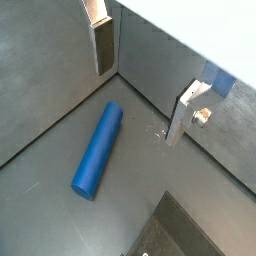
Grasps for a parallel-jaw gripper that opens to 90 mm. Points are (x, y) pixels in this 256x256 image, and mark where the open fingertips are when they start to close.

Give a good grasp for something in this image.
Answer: [[84, 142], [120, 158]]

